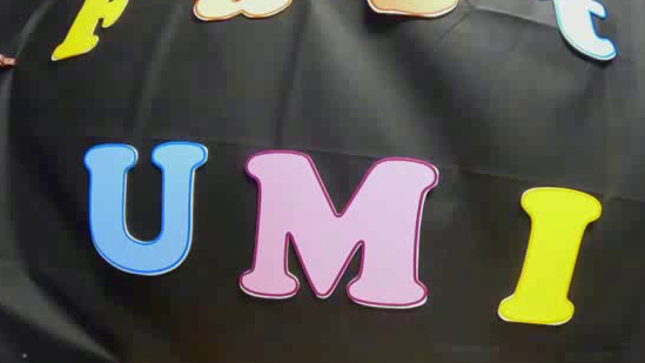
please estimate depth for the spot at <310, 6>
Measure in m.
0.749 m
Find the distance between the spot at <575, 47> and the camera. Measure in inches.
27.0 in
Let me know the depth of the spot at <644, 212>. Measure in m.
0.591 m
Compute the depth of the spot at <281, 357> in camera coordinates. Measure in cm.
69.2 cm
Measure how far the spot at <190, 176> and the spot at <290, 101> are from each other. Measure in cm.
25.6 cm
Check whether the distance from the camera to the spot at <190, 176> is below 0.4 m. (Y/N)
N
